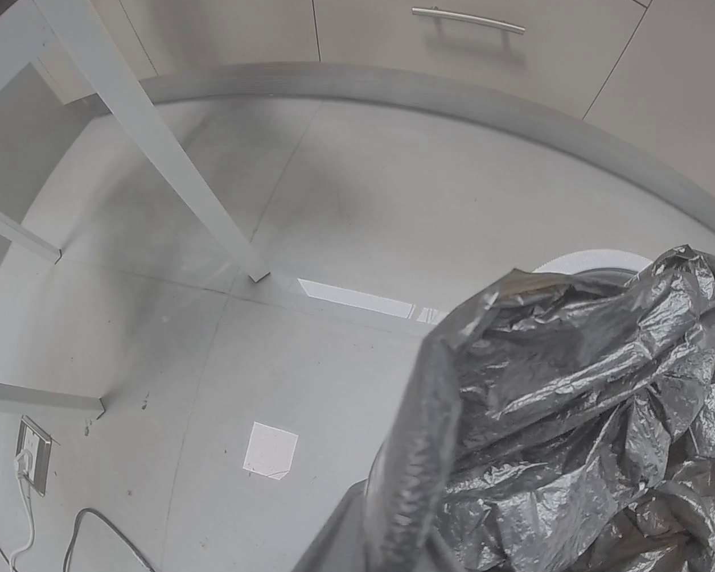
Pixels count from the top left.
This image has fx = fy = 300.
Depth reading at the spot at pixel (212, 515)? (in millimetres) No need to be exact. I'd estimate 281 mm.
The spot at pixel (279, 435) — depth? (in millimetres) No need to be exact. About 323 mm from the camera.
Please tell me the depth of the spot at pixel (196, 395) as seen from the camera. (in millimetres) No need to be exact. Close to 348 mm.
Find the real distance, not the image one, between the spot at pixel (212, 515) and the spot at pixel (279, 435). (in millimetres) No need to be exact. The distance is about 145 mm.
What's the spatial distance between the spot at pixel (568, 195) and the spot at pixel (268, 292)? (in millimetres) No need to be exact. Around 544 mm, point to point.
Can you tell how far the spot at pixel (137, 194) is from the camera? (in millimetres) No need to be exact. Its depth is about 508 mm.
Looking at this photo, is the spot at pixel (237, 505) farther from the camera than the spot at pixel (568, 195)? No.
